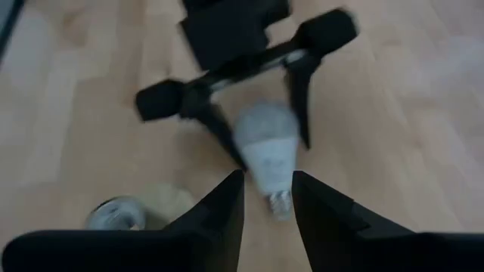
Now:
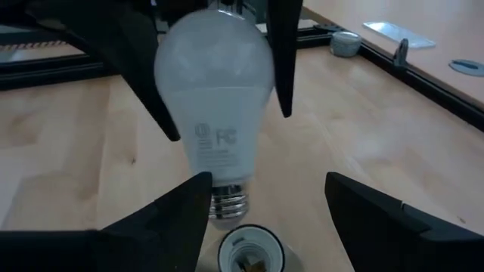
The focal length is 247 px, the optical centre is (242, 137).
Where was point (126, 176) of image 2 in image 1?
hidden
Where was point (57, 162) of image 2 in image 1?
[103, 66]
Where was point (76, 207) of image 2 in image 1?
[122, 111]
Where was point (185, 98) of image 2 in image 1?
moved
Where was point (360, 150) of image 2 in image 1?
[409, 87]
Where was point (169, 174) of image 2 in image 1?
hidden
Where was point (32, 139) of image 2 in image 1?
[81, 41]
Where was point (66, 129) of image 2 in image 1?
[109, 32]
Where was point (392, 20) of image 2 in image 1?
out of view
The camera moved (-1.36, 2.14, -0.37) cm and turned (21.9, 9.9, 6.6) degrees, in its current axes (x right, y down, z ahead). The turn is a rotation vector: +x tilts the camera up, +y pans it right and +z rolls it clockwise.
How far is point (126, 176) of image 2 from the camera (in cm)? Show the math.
Same point in image 1: hidden, so can't triangulate
Depth ≈ 29.0 cm
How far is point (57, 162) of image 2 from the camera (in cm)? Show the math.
Same point in image 1: (103, 66)
Lens distortion: small
With the camera's turn undone = (103, 66) rotated by (-21.9, -9.9, -6.6) degrees = (42, 180)
Disparity in y = 180 - 162 = 18 px
Pixels from centre = 180 - 137 = 43 px
Depth = (focal length * move down - pixels from centre * move ahead) / disparity = (247 * 2.14 - 43 * (-0.37)) / 18 = (528.58 - (-15.91)) / 18 = 544.49 / 18 = 30.2 cm
